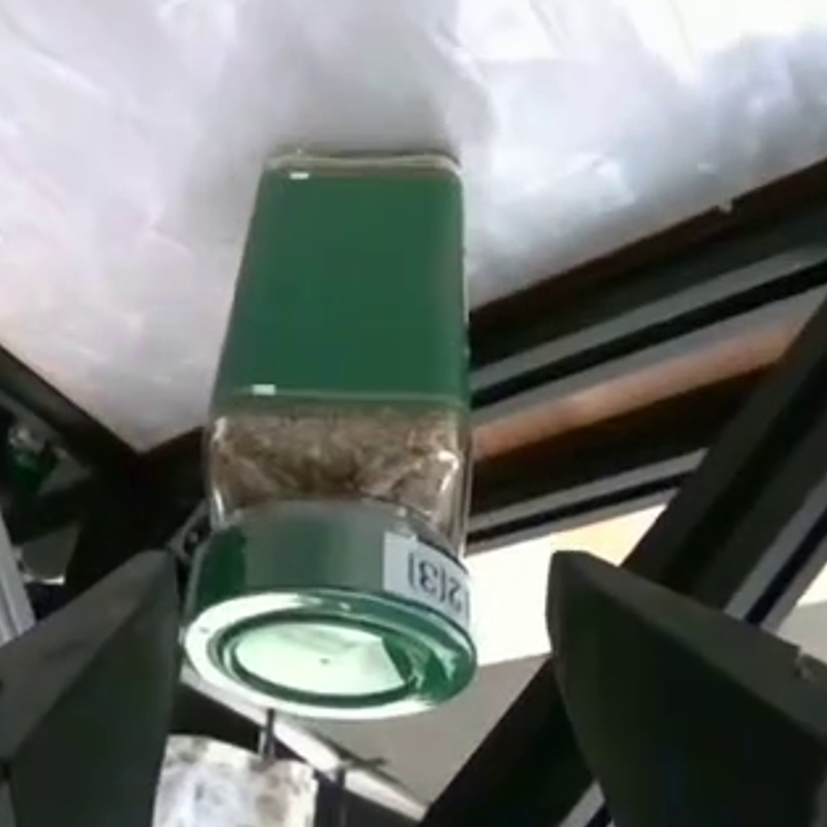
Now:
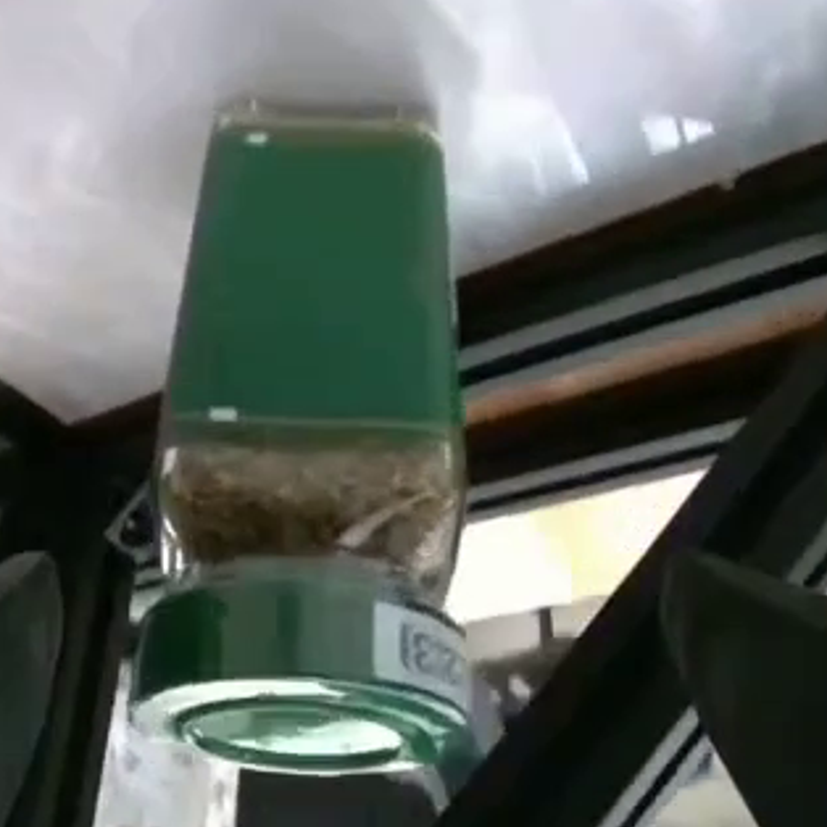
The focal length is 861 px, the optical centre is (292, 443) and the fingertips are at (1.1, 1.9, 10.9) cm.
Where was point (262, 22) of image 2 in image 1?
[310, 86]
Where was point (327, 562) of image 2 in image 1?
[348, 504]
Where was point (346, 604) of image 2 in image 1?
[360, 533]
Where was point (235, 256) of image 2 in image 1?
[278, 267]
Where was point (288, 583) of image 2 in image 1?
[312, 517]
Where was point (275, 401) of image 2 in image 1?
[308, 379]
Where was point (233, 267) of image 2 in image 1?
[276, 275]
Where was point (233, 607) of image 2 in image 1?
[265, 536]
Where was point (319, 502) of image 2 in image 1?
[343, 462]
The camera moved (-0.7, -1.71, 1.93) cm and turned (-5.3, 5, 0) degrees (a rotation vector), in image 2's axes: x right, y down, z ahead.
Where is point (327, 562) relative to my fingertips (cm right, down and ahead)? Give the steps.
Same point in image 1: (348, 504)
Lens distortion: small
With the camera's turn undone = (348, 504) rotated by (5.3, -5, 0) degrees = (273, 424)
Shift in y = 424 - 562 = -138 px
Pixels from centre = 424 - 443 = -19 px
Depth = (focal length × move down - pixels from centre × move ahead) / shift = (861 × (-1.71) - (-19) × 1.93) / (-138) = (-1472.31 - (-36.67)) / (-138) = -1435.64 / (-138) = 10.4 cm
Right of the camera = (x - centre x) × depth / focal length = (327 - 292) × 10.4 / 861 = 0.4 cm
Down from the camera = (y - centre y) × depth / focal length = (562 - 443) × 10.4 / 861 = 1.4 cm
From the fingertips = (right, down, depth) - fingertips = (0.4, 1.4, 10.4) - (1.1, 1.9, 10.9) = (-0.7, -0.5, -0.5) cm
Between the fingers? yes
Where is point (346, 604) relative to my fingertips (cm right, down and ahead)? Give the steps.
Same point in image 1: (360, 533)
Lens distortion: small
With the camera's turn undone = (360, 533) rotated by (5.3, -5, 0) degrees = (285, 453)
Shift in y = 453 - 604 = -151 px
Pixels from centre = 453 - 443 = 10 px
Depth = (focal length × move down - pixels from centre × move ahead) / shift = (861 × (-1.71) - 10 × 1.93) / (-151) = (-1472.31 - 19.3) / (-151) = -1491.61 / (-151) = 9.9 cm
Right of the camera = (x - centre x) × depth / focal length = (346 - 292) × 9.9 / 861 = 0.6 cm
Down from the camera = (y - centre y) × depth / focal length = (604 - 443) × 9.9 / 861 = 1.9 cm
From the fingertips = (right, down, depth) - fingertips = (0.6, 1.9, 9.9) - (1.1, 1.9, 10.9) = (-0.5, 0.0, -1.0) cm
Between the fingers? yes
